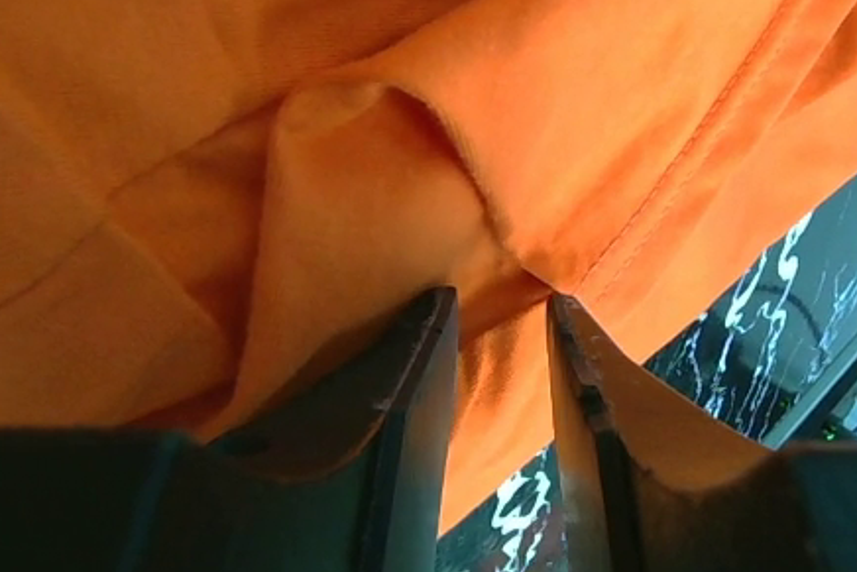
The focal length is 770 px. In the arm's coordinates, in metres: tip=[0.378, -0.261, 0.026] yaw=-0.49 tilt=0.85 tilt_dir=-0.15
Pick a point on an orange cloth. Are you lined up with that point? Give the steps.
Orange cloth: pixel (280, 32)
Spot straight below the gripper: (491, 306)
Offset right in the picture ≈ -0.031 m
Offset up in the picture ≈ 0.062 m
Picture right, in the arm's axes = (cos(yaw), sin(yaw)) = (cos(-0.49), sin(-0.49)) = (0.882, -0.471)
Picture up, in the arm's axes = (-sin(yaw), cos(yaw)) = (0.471, 0.882)
Move = offset right × picture right + offset up × picture up = -0.031 × (0.882, -0.471) + 0.062 × (0.471, 0.882) = (0.002, 0.069) m
Target = tip + move = (0.378, -0.261) + (0.002, 0.069) = (0.380, -0.192) m
Distance to move = √(0.002² + 0.069²) = 0.069 m
Lined up (within 0.02 m)? 0.069 ≥ 0.02, so no
